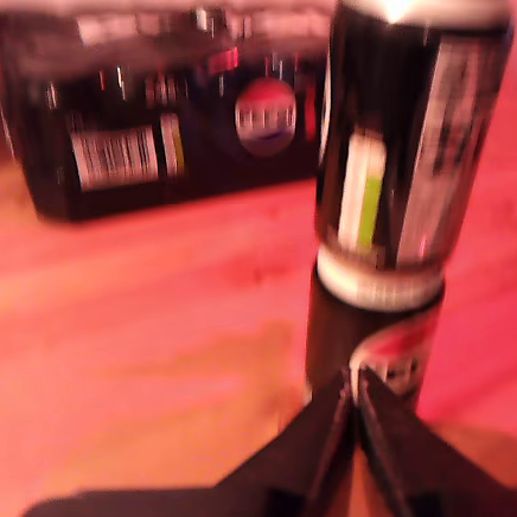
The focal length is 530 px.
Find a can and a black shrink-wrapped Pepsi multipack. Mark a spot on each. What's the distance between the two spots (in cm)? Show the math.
Can: at (419, 48), depth ≈ 16.5 cm
Black shrink-wrapped Pepsi multipack: at (136, 107), depth ≈ 42.2 cm
Difference across the image ≈ 19.1 cm
Depth difference = 42.2 - 16.5 = 25.7 cm
Distance = √(difference across the image² + depth difference²) = √(19.1² + 25.7²) = 32.0 cm
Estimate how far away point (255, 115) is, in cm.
47.7
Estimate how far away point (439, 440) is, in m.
0.09
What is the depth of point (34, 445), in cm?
28.0
